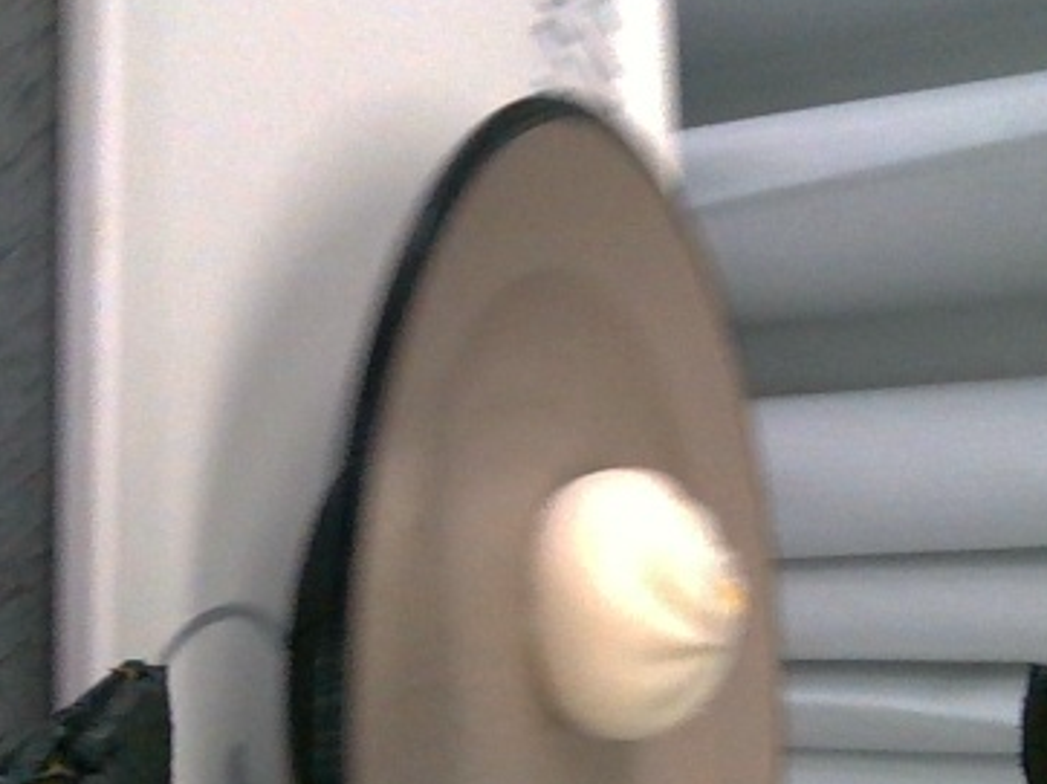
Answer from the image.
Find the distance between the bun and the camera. Around 0.234 meters
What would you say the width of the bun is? Around 0.047 meters
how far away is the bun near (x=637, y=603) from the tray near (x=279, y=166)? Around 0.111 meters
